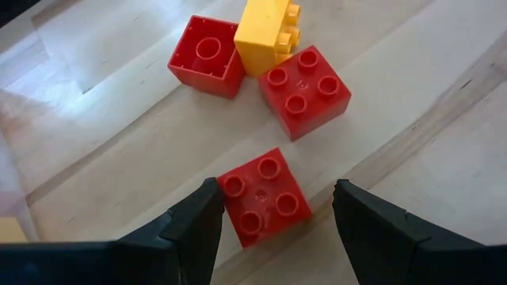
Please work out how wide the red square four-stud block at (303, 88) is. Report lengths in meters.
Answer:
0.032 meters.
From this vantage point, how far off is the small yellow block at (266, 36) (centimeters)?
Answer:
11.2 centimeters.
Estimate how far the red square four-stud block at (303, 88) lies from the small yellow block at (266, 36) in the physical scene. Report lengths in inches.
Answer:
1.1 inches.
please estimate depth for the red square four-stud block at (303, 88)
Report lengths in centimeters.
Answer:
11.6 centimeters.
